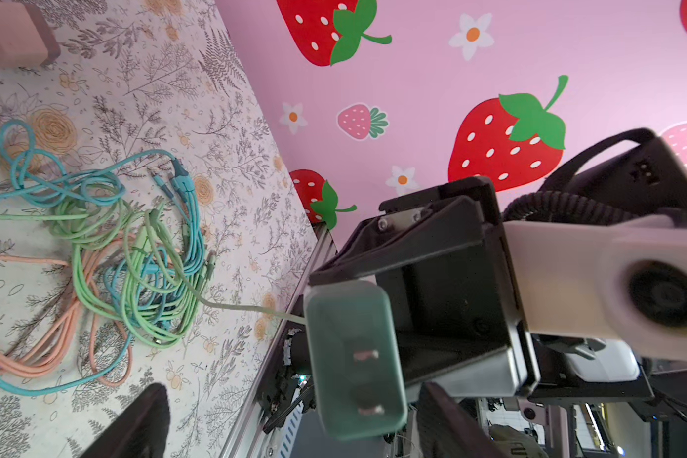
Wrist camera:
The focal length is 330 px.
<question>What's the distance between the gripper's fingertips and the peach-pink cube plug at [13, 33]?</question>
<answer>About 33.2 cm from the peach-pink cube plug at [13, 33].</answer>
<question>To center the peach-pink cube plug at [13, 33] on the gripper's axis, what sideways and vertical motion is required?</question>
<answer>To line the gripper up with the peach-pink cube plug at [13, 33] in its own frame, it should move 22.5 cm to the left and 8.5 cm up.</answer>
